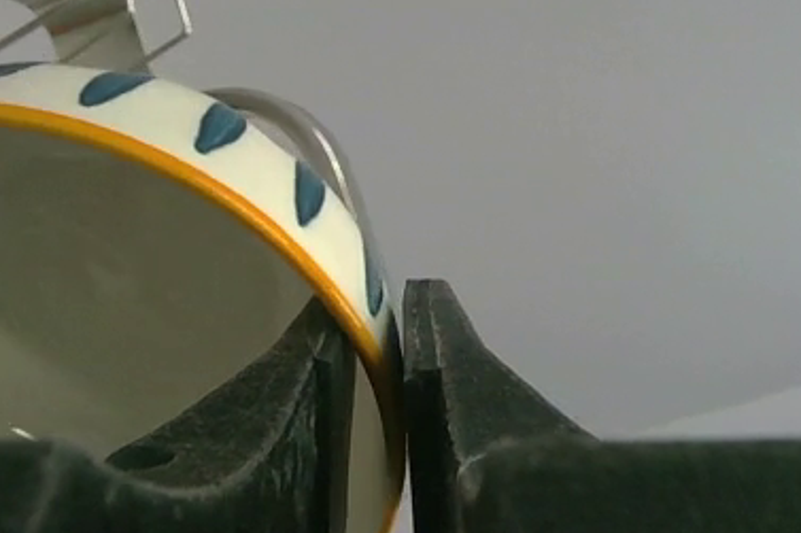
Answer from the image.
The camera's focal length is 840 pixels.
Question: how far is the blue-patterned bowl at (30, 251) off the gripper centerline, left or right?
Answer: From here, 6.8 cm left.

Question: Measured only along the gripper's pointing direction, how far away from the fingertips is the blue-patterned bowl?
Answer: 1.2 cm or so.

